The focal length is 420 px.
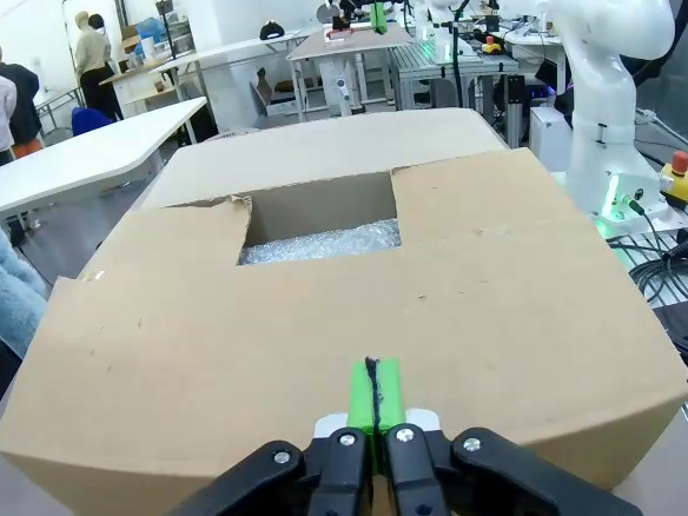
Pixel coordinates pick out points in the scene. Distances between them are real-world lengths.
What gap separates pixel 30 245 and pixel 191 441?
3.355 m

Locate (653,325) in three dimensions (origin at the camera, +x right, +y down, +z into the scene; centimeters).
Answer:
(14.5, 3.0, 16.1)

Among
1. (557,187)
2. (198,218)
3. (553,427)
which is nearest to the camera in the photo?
(553,427)

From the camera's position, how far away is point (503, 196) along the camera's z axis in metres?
0.274

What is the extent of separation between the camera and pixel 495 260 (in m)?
0.209

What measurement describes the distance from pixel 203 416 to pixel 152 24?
4.439m

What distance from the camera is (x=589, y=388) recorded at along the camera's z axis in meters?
0.145

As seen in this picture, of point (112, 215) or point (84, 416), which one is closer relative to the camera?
point (84, 416)

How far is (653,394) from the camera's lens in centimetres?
13.6

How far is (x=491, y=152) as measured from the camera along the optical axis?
0.328 metres

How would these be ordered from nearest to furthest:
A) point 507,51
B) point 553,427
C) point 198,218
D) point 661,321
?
point 553,427 < point 198,218 < point 661,321 < point 507,51

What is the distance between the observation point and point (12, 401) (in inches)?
6.64

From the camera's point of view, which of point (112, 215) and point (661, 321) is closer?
point (661, 321)

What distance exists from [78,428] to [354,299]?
0.477 feet

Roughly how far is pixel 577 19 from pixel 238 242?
1.923 ft

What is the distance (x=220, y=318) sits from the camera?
0.202m

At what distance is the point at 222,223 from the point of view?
1.000ft

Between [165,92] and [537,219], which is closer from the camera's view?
[537,219]

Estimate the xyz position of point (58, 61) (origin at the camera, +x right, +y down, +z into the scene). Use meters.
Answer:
(-3.088, -2.158, 3.536)

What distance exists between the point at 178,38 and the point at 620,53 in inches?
149.59

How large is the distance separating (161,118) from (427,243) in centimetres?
122.6

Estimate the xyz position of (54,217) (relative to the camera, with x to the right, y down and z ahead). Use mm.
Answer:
(-2358, -358, 2916)

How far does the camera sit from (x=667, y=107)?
8.819ft
